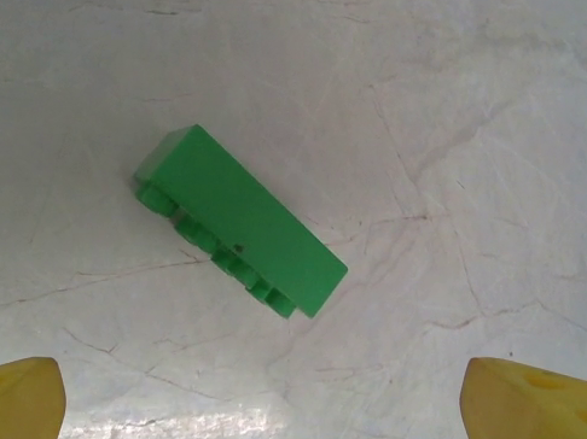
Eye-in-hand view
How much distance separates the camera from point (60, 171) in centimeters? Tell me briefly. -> 13.5 centimeters.
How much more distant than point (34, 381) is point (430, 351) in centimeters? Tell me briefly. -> It's 12.8 centimeters farther away.
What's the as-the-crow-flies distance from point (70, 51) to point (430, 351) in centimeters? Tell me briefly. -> Around 17.9 centimeters.
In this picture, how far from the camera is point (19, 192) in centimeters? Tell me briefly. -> About 13.0 centimeters.
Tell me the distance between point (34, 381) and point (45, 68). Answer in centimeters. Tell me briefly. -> About 9.2 centimeters apart.
